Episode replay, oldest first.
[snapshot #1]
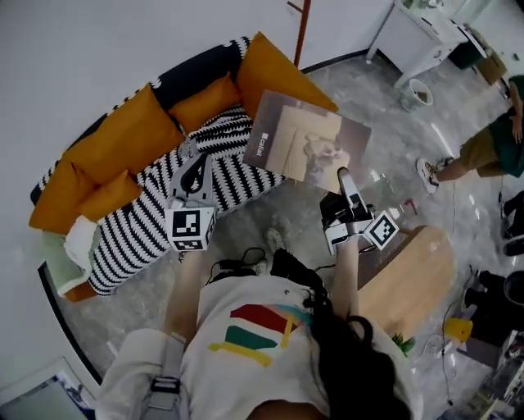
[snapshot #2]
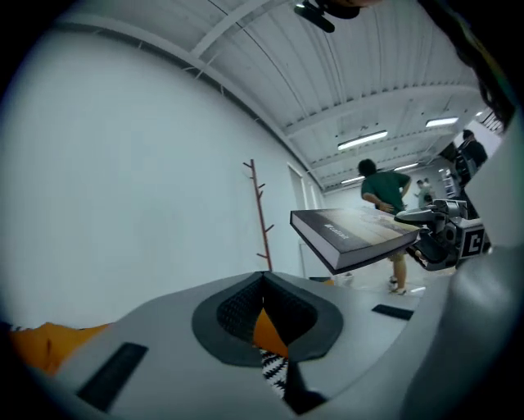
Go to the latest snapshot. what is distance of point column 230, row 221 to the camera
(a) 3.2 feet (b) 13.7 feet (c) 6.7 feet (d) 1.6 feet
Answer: a
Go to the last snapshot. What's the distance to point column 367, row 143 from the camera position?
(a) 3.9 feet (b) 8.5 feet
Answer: b
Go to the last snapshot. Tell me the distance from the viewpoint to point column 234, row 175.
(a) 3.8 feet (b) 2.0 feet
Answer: a
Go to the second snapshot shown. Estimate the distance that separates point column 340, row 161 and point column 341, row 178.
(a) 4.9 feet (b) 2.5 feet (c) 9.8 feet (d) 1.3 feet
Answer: a
